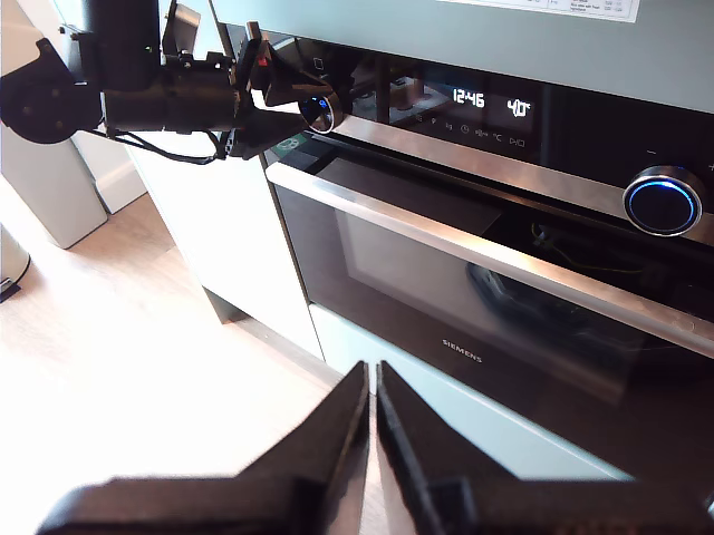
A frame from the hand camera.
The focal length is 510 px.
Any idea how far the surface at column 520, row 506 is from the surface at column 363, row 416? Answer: Roughly 0.053 meters.
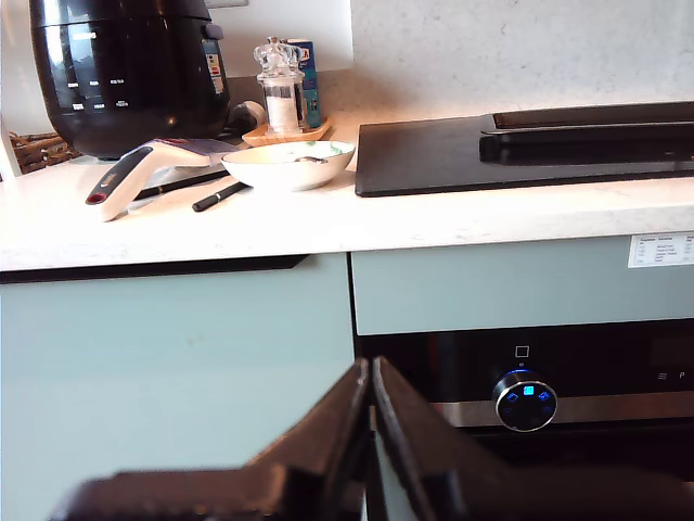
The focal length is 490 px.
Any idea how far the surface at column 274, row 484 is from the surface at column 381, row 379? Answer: Roughly 0.062 meters.
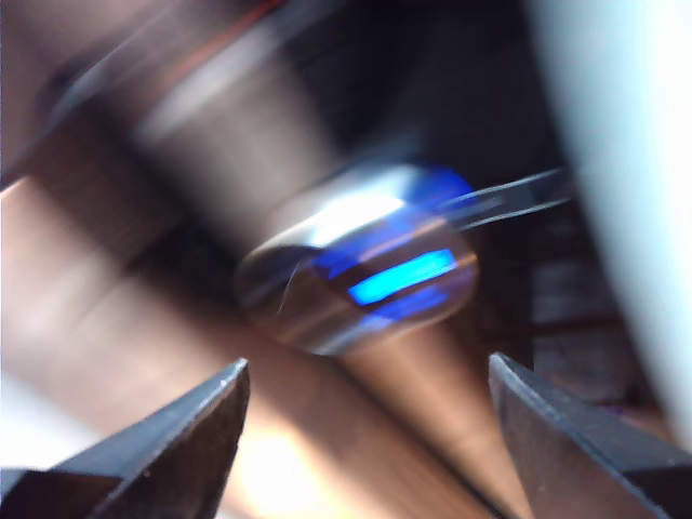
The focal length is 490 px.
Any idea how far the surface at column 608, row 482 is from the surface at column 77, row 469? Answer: Roughly 0.087 meters.
